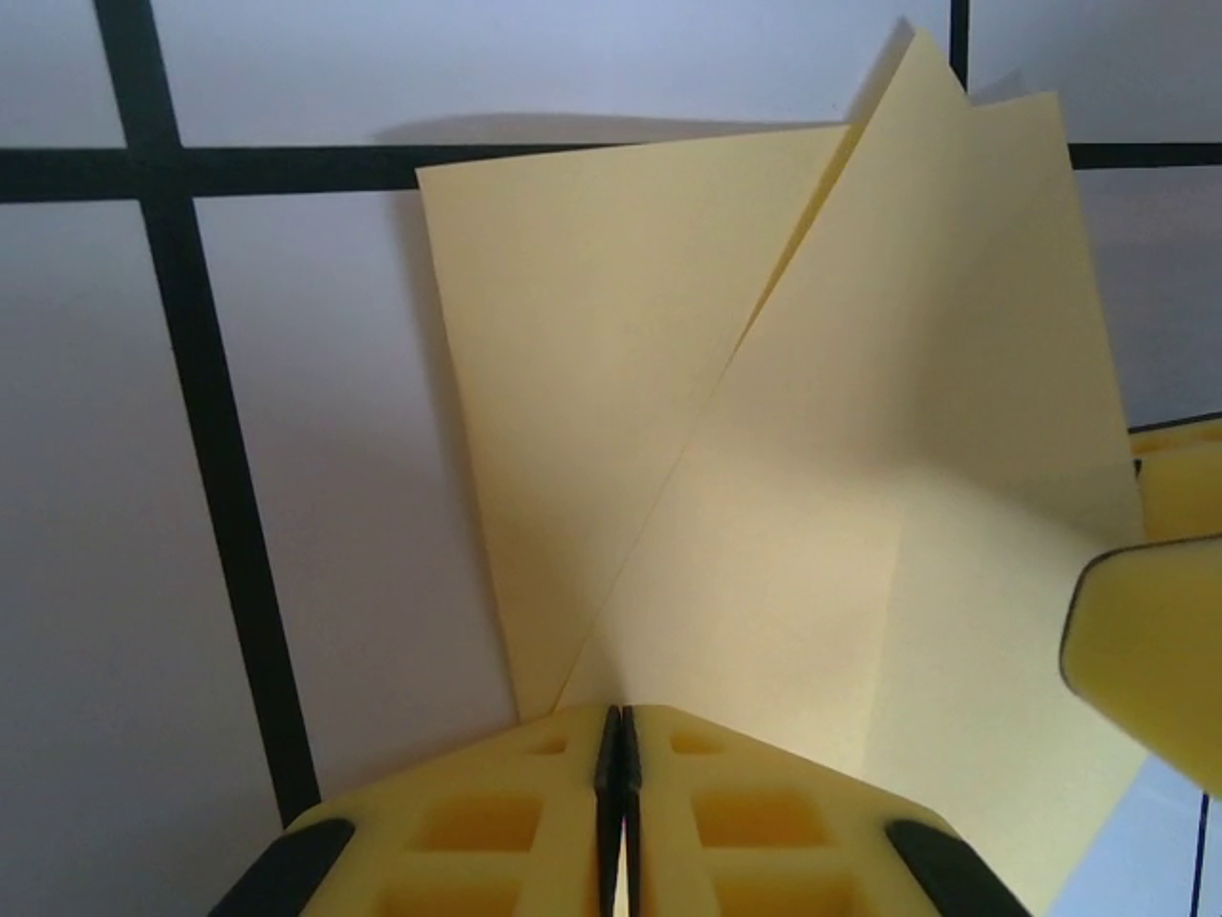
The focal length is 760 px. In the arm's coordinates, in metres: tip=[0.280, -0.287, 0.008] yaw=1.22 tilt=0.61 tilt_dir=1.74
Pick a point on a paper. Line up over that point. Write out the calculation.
Paper: at (802, 478)
Where the gripper would land: (618, 738)
Gap right in the image ≈ 0.027 m
Gap up in the image ≈ 0.030 m
Image right, in the arm's axes = (cos(yaw), sin(yaw)) = (cos(1.22), sin(1.22)) = (0.344, 0.939)
Image up, in the arm's axes = (-sin(yaw), cos(yaw)) = (-0.939, 0.344)
Move = gap right × image right + gap up × image up = 0.027 × (0.344, 0.939) + 0.030 × (-0.939, 0.344) = (-0.019, 0.036) m
New position = tip + move = (0.280, -0.287) + (-0.019, 0.036) = (0.261, -0.251) m
Distance to move = √((-0.019)² + 0.036²) = 0.041 m
Lined up before moving (within 0.02 m)? 0.041 ≥ 0.02, so no
